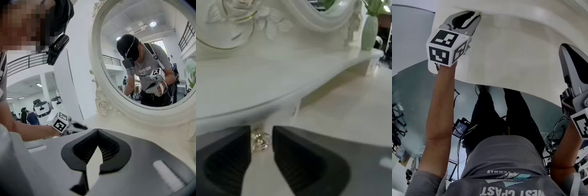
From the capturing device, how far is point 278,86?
136 millimetres

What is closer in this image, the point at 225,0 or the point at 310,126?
the point at 225,0

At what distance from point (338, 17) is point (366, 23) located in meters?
0.166

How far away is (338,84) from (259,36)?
0.282 metres

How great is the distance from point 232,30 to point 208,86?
0.108 m

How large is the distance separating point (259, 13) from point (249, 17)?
26mm

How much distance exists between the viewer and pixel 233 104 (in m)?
0.097

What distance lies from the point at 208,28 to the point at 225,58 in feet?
0.197

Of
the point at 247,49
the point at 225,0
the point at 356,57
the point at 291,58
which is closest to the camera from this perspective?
the point at 225,0

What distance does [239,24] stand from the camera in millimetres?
159

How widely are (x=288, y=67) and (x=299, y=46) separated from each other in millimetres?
130

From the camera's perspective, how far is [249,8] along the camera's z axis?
0.492 ft

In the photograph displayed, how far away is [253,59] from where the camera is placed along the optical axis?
0.205m

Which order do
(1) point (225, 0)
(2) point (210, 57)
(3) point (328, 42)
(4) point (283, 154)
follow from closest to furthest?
1. (4) point (283, 154)
2. (1) point (225, 0)
3. (2) point (210, 57)
4. (3) point (328, 42)

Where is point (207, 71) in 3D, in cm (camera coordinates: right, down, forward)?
(-11.6, -3.2, 13.7)

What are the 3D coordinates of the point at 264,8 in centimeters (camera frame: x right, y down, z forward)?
(-4.6, -15.8, 17.9)

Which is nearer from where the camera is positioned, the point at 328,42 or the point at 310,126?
the point at 310,126

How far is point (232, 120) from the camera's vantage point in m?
0.091

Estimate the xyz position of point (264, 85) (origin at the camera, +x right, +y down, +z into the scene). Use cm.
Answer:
(-3.2, -1.3, 13.4)

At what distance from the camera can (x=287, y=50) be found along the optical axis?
0.275 metres

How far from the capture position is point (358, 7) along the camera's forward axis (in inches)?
15.61

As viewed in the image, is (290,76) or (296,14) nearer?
(290,76)

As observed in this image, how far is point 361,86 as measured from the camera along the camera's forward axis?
40.6 cm
